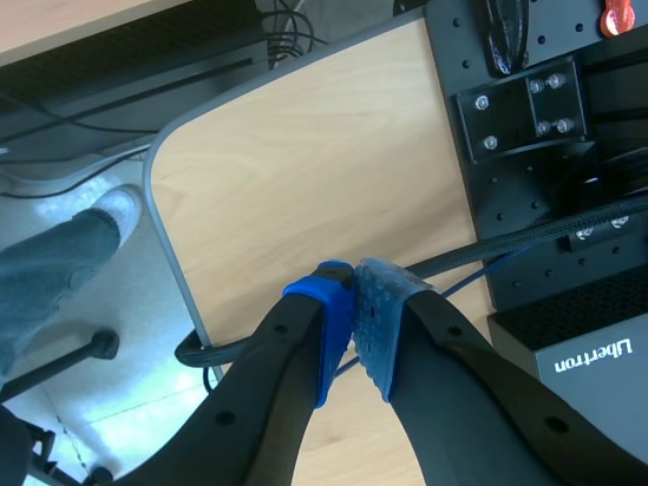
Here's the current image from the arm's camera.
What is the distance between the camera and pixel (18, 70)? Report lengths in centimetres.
47.7cm.
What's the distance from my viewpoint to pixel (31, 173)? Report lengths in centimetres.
103.8cm.
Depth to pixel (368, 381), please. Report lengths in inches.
16.0in.
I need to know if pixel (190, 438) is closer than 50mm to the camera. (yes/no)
No.
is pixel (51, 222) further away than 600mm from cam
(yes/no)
Yes.
